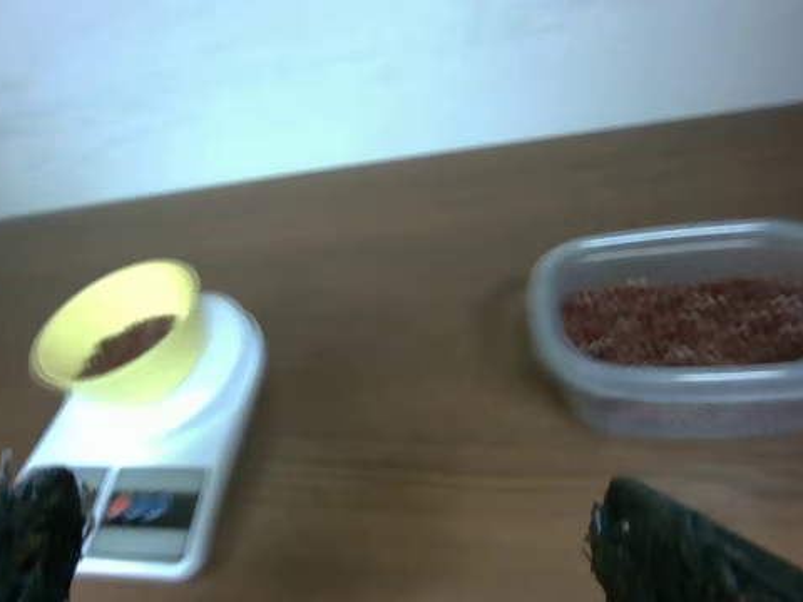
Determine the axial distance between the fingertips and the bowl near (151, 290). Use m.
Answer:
0.318 meters.
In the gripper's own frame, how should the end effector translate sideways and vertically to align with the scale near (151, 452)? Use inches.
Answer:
Left: 5.1 inches, down: 6.7 inches.
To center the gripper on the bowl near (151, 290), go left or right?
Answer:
Left.
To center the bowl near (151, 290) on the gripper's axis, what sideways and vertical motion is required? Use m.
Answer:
Left: 0.154 meters, down: 0.099 meters.
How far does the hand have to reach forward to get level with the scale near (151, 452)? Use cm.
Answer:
21.3 centimeters.
